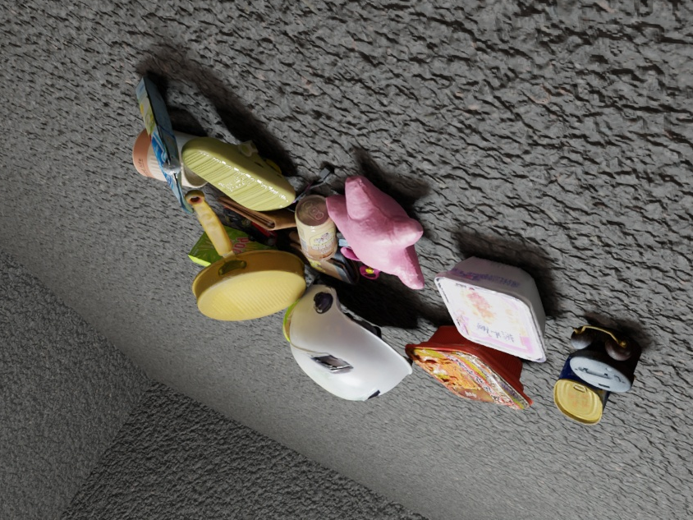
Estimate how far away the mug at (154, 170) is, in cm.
119.1
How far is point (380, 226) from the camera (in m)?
0.99
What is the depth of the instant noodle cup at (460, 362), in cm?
123.9
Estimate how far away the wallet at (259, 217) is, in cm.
118.3
